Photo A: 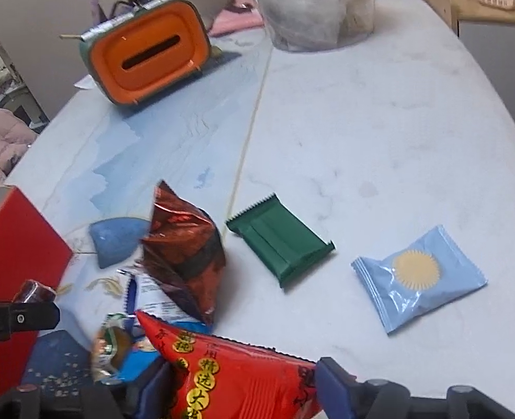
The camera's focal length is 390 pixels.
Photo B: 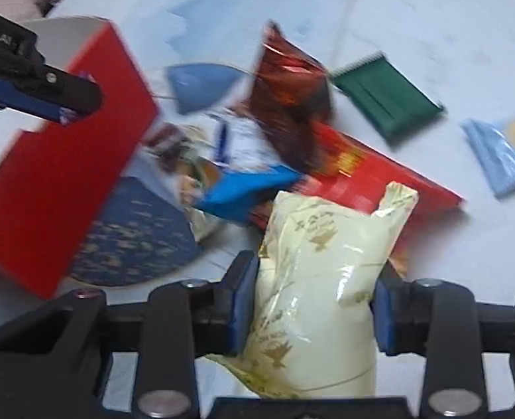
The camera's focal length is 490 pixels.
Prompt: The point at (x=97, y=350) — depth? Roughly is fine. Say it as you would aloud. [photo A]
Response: two hundred fifty-three millimetres

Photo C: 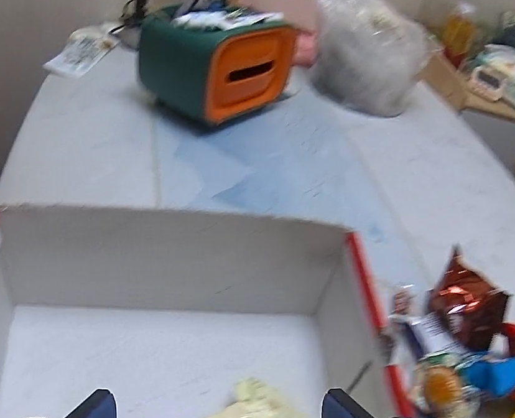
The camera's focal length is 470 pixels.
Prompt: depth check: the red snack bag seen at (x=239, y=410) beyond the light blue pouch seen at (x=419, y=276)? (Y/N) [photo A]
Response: N

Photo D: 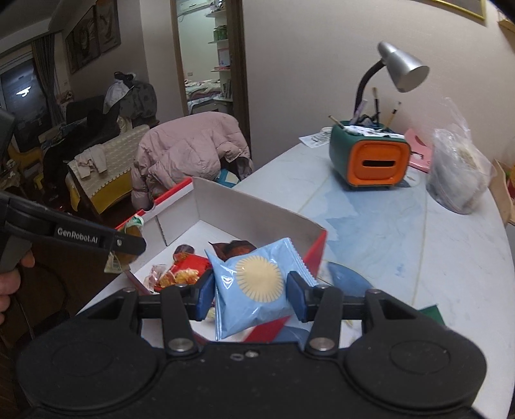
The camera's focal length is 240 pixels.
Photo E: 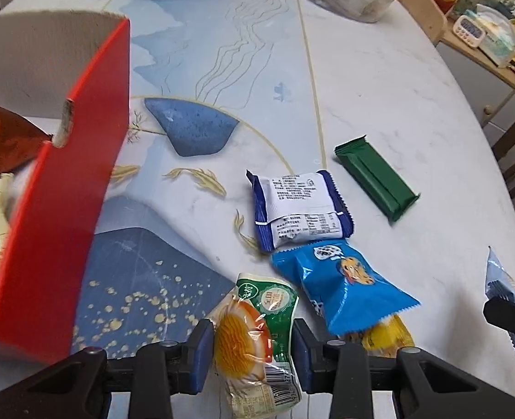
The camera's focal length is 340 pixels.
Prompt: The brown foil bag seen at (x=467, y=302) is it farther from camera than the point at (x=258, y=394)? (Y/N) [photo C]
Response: Y

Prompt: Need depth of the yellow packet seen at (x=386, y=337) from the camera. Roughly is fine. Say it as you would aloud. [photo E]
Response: one hundred ninety millimetres

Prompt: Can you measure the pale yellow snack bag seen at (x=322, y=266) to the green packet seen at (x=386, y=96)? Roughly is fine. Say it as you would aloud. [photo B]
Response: two hundred sixty-nine millimetres

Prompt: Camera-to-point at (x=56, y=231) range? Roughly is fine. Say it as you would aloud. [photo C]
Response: three hundred twenty-two millimetres

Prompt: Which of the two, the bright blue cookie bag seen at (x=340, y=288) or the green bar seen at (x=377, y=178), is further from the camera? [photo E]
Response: the green bar

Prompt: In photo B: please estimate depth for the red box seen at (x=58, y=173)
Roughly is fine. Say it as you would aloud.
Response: three hundred fifty-two millimetres

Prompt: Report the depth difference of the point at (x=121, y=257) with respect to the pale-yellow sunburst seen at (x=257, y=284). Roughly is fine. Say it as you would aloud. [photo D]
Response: sixty-eight millimetres

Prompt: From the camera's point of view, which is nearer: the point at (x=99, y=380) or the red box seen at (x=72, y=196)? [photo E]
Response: the point at (x=99, y=380)

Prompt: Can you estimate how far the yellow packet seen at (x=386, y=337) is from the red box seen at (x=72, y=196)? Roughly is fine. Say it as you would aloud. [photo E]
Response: two hundred millimetres

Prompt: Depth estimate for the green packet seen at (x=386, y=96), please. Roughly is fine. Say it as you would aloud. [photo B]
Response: three hundred sixty-one millimetres

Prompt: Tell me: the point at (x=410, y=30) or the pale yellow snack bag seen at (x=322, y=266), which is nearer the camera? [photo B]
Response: the pale yellow snack bag seen at (x=322, y=266)

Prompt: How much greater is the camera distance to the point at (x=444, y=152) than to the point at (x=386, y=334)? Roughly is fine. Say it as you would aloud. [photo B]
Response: two hundred thirty millimetres

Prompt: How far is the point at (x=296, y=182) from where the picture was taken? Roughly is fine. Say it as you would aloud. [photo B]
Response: two hundred eighty millimetres

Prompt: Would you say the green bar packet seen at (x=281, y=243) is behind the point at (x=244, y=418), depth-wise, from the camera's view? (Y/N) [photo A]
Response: Y

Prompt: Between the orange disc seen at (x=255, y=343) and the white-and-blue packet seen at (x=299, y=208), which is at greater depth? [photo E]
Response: the white-and-blue packet

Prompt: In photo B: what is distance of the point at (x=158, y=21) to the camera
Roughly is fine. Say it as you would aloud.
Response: five hundred forty-six millimetres

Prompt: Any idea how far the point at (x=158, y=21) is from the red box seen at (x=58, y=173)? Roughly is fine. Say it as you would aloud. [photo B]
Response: two hundred seventy-six millimetres

